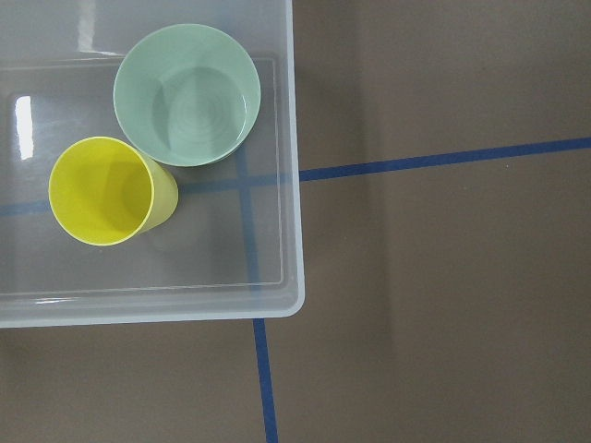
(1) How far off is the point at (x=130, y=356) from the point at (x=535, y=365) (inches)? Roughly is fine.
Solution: around 14 inches
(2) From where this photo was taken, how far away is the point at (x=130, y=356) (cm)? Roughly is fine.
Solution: around 38 centimeters
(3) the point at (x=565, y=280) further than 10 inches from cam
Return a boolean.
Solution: true
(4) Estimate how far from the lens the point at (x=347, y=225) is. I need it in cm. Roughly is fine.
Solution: around 39 centimeters
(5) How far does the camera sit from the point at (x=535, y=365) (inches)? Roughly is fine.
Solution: around 15 inches
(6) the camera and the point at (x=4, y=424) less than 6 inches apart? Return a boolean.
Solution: false
